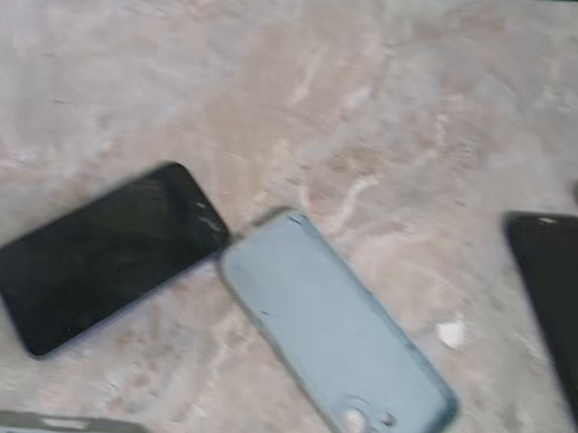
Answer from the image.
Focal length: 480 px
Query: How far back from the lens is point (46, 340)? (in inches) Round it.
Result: 10 in.
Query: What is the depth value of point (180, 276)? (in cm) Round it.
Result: Its depth is about 30 cm.
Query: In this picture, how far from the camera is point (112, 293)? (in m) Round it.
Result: The depth is 0.28 m.
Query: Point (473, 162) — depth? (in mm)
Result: It's 431 mm away.
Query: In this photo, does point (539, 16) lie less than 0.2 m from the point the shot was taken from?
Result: No
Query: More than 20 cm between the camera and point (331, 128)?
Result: Yes
